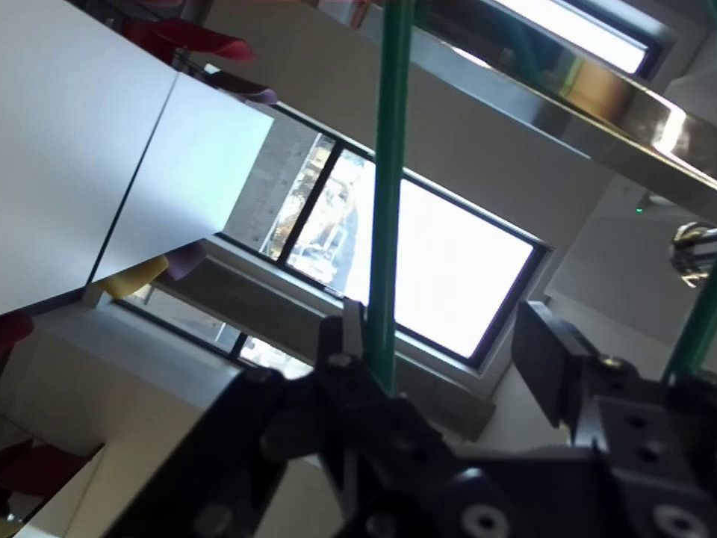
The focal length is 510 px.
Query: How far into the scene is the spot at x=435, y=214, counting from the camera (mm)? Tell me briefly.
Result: The estimated depth of the spot at x=435, y=214 from the camera is 3625 millimeters.
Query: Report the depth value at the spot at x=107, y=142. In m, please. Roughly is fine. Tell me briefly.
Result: Measured from the camera, the spot at x=107, y=142 is 1.36 meters away.
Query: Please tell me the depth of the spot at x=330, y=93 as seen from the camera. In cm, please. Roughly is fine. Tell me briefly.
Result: The range from the camera to the spot at x=330, y=93 is 338 centimeters.
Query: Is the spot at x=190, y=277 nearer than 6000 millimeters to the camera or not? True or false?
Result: true
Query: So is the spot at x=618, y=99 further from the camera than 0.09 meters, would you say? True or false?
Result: true
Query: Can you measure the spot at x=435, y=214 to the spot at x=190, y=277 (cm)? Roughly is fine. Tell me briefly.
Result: The straight-line distance between the spot at x=435, y=214 and the spot at x=190, y=277 is 173 centimeters.
